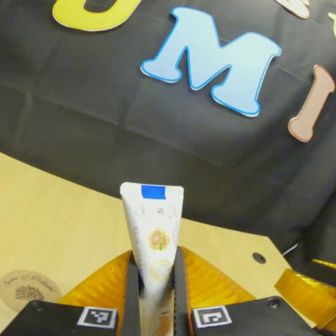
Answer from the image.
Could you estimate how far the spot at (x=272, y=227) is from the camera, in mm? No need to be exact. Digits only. 907
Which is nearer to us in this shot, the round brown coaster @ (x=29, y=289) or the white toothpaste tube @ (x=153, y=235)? white toothpaste tube
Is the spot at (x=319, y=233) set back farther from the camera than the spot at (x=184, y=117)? yes
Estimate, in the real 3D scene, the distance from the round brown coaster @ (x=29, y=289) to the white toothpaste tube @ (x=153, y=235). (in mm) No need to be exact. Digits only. 301
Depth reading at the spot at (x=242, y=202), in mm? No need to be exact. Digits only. 820
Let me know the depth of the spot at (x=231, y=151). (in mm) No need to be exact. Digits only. 729
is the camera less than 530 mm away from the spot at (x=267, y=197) no
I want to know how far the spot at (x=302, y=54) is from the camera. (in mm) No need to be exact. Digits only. 616
